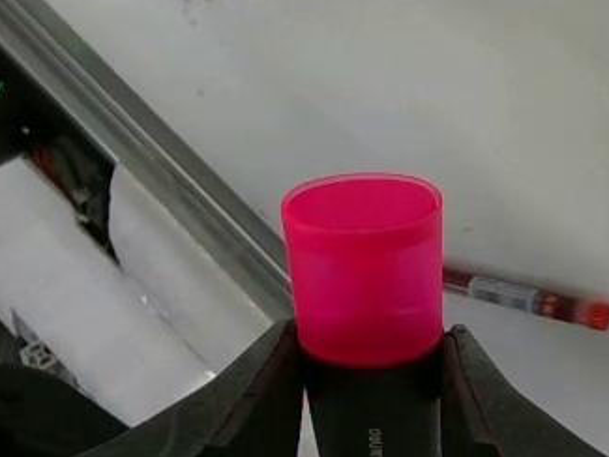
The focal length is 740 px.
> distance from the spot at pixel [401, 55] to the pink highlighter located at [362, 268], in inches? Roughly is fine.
Looks like 6 in.
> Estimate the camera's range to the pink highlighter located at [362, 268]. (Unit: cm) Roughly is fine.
I'd estimate 12 cm.
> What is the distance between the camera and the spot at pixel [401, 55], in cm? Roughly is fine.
Somewhere near 26 cm.
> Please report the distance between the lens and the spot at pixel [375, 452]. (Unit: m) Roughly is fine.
It's about 0.08 m away.
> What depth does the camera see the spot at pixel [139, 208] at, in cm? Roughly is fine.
Estimated at 49 cm.
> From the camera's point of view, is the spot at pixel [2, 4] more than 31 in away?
no
